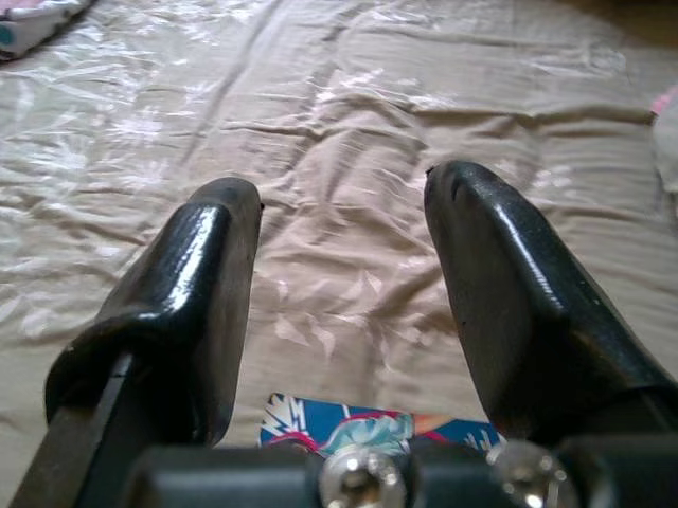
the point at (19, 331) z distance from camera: 16.0 inches
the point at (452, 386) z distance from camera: 14.2 inches
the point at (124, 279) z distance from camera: 2.7 inches
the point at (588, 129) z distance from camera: 21.5 inches
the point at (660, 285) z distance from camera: 16.1 inches
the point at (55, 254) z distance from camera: 18.3 inches
